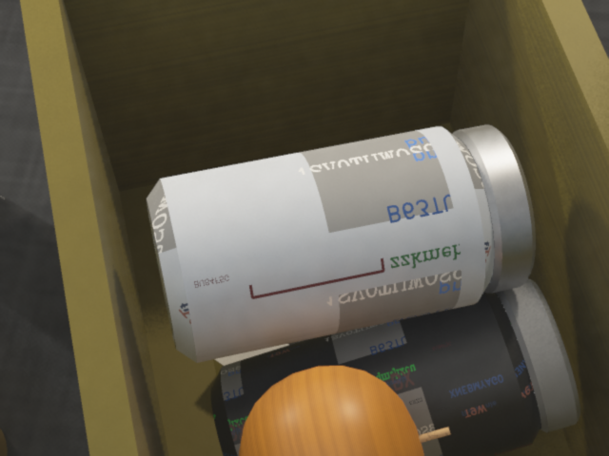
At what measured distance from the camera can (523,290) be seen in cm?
43.6

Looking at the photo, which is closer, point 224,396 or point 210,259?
point 210,259

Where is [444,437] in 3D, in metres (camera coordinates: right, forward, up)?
(0.050, 0.422, -0.075)

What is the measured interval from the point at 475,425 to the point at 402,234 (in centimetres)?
7.9

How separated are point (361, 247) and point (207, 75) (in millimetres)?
168

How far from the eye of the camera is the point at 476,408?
419 mm

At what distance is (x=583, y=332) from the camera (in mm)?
465

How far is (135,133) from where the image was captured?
551mm

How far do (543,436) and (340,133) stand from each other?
179 mm

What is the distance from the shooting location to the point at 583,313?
46.1 cm

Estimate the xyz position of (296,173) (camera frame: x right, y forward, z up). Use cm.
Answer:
(-0.3, 39.9, 1.9)

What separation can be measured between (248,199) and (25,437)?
0.667 feet

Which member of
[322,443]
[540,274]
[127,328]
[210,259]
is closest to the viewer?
[322,443]

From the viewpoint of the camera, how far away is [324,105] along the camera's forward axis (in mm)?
568

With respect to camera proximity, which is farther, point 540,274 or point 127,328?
point 540,274

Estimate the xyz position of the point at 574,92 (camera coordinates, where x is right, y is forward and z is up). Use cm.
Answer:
(9.6, 41.9, 4.8)

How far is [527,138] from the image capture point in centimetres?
48.4

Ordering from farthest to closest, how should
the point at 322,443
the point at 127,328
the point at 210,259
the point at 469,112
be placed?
1. the point at 469,112
2. the point at 127,328
3. the point at 210,259
4. the point at 322,443

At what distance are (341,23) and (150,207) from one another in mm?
160

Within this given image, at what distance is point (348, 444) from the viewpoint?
35.9 centimetres

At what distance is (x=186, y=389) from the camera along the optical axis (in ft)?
1.761

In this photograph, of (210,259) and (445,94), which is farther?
(445,94)

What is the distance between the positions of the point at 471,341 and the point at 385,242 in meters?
0.057
